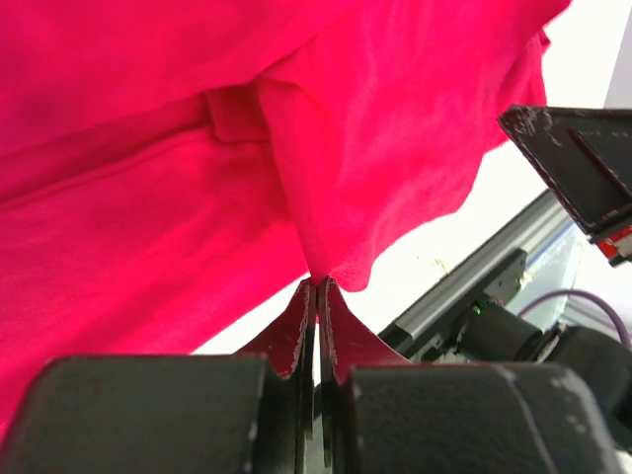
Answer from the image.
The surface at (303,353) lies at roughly 3.2 inches from the camera.
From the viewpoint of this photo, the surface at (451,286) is 13.9 inches away.
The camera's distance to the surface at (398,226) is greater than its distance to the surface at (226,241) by 2.6 inches.
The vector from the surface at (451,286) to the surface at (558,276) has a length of 12.1 inches.
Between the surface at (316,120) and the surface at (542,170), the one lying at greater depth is the surface at (542,170).
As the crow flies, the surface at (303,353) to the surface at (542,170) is 7.0 inches.
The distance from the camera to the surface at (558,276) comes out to 22.0 inches.
